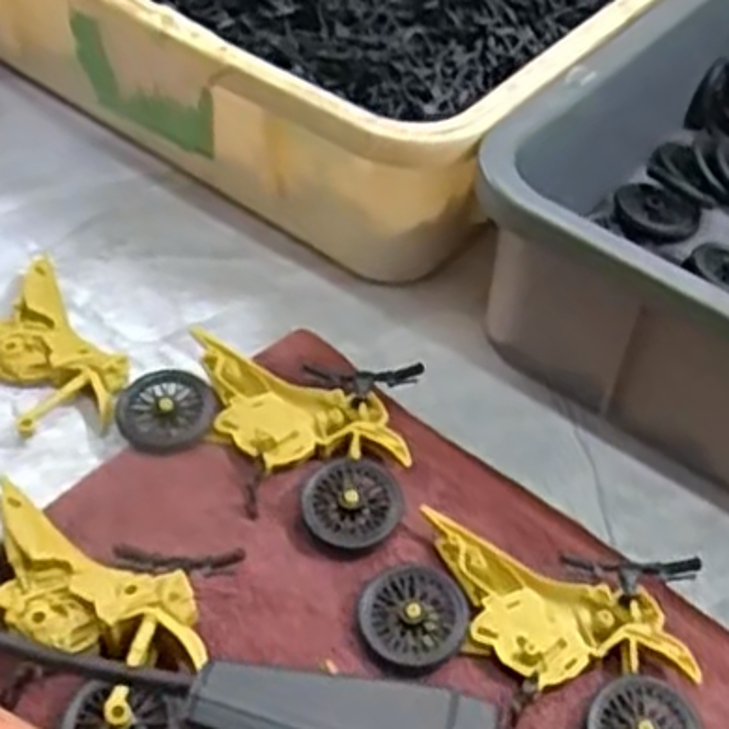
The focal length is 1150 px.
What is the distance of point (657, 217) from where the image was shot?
564mm

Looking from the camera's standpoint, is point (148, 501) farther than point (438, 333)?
No

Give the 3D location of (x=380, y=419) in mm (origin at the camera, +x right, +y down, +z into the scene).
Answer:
(6, 21, 459)

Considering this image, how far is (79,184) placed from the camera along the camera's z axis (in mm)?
568

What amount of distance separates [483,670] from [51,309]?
0.236 metres

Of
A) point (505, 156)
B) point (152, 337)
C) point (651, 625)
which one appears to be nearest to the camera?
point (651, 625)

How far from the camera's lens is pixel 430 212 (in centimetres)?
50.3

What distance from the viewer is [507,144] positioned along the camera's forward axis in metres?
0.459

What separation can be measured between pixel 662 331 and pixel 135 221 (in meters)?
0.257

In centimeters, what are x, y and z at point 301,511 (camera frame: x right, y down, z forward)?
(-2.3, 5.4, 43.4)

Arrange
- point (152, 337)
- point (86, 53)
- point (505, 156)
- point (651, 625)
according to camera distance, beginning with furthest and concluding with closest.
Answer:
point (86, 53) → point (152, 337) → point (505, 156) → point (651, 625)

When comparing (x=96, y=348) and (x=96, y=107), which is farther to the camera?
(x=96, y=107)

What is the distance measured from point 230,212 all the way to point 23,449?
0.163 m

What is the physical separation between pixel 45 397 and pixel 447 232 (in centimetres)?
19.3

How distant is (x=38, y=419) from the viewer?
46.0cm

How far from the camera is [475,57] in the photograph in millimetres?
591

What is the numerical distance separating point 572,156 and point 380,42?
15.3 centimetres

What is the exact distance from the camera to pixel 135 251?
20.98 inches

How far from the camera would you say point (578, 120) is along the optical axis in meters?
0.493

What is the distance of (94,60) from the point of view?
0.574 m

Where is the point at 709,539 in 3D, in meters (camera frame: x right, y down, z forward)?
(0.134, 0.068, 0.452)

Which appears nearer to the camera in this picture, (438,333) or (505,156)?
(505,156)

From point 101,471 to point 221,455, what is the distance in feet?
0.149
